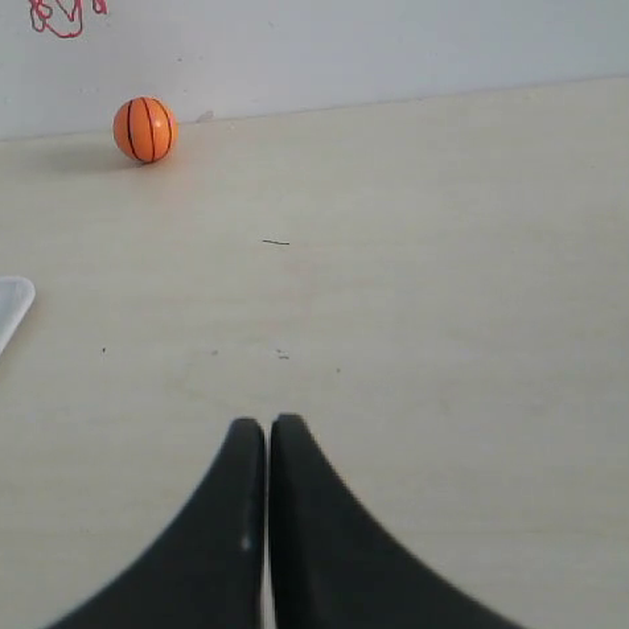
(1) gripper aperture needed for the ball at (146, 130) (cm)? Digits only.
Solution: 6.0
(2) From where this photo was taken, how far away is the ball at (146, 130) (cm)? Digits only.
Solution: 60.8
